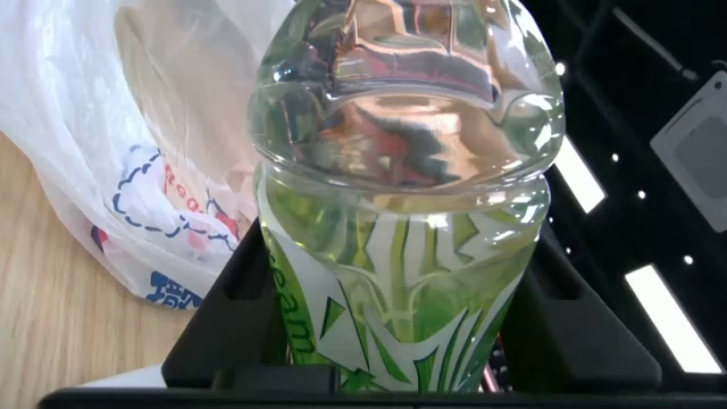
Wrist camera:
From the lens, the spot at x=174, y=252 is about 173 mm away.
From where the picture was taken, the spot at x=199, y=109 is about 357 mm away.
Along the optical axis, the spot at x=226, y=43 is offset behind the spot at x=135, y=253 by 168 mm.
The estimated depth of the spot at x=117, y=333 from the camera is 178 mm.
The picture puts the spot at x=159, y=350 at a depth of 201 mm.
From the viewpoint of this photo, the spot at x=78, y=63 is 166 mm away.
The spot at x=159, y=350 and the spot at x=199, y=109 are 237 mm apart.
